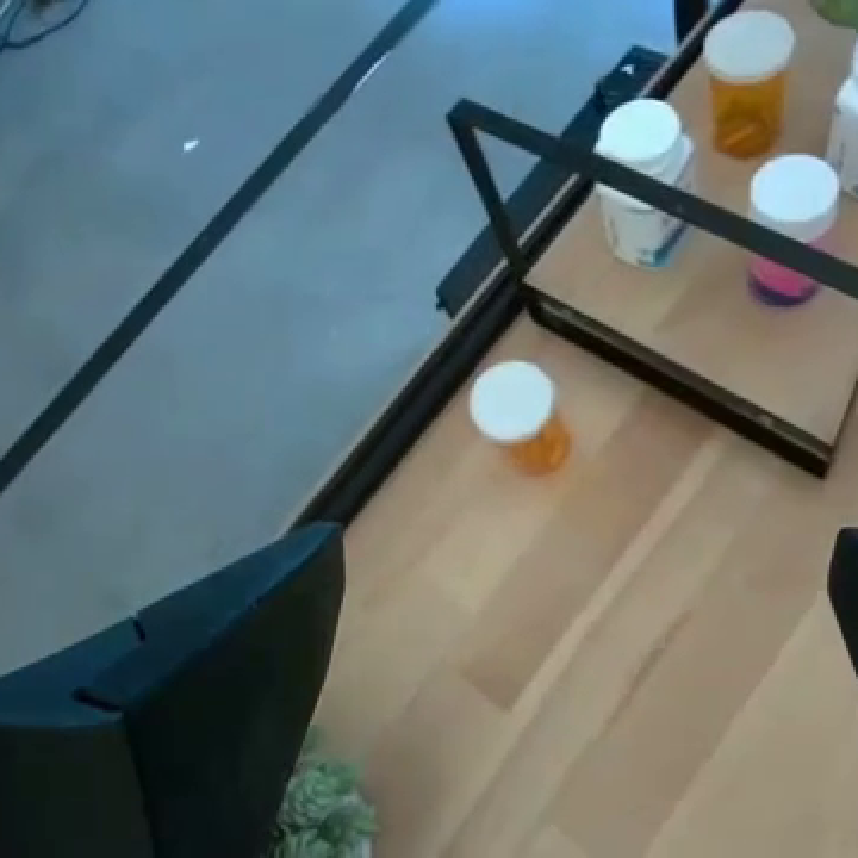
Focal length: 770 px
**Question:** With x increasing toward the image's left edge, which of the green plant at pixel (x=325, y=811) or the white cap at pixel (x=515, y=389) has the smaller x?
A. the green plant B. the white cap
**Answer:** B.

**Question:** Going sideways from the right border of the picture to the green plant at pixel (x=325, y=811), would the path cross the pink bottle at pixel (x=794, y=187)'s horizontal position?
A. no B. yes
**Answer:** B.

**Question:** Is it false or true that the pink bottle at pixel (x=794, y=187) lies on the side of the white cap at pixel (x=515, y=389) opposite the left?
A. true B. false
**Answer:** A.

